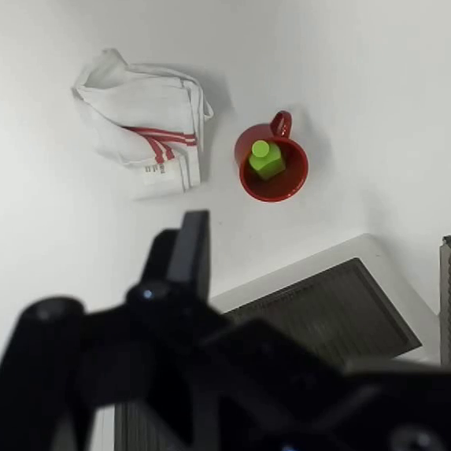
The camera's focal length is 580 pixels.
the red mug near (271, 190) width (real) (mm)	92
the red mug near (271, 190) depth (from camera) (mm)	823
